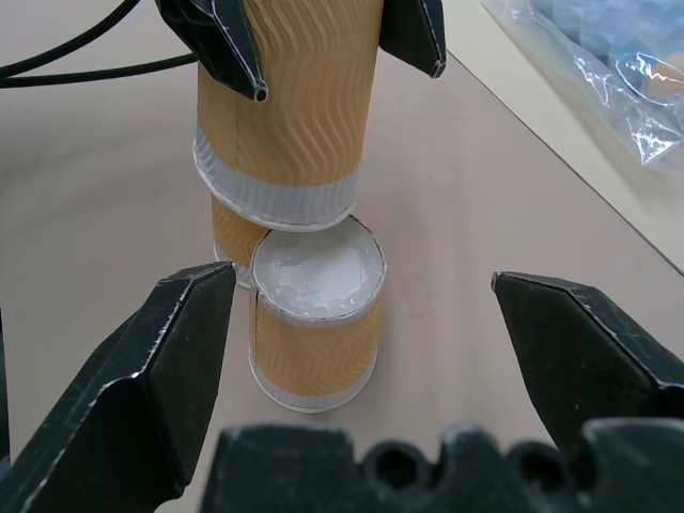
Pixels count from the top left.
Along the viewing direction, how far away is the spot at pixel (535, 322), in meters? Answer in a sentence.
The estimated depth of the spot at pixel (535, 322) from the camera is 0.085 meters.
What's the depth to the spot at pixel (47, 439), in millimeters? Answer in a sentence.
Relative to the camera, the spot at pixel (47, 439) sits at a depth of 52 millimeters.
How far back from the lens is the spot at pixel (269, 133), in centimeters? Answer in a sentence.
Seen from the camera, the spot at pixel (269, 133) lies at a depth of 13.3 centimeters.
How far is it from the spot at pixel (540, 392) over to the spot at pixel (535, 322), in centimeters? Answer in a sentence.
The segment joining the spot at pixel (540, 392) and the spot at pixel (535, 322) has a length of 1.4 centimeters.
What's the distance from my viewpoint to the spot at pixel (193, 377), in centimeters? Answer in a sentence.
From the viewpoint of this photo, the spot at pixel (193, 377) is 7.2 centimeters away.
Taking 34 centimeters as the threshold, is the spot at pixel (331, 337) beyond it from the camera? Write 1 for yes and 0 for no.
0
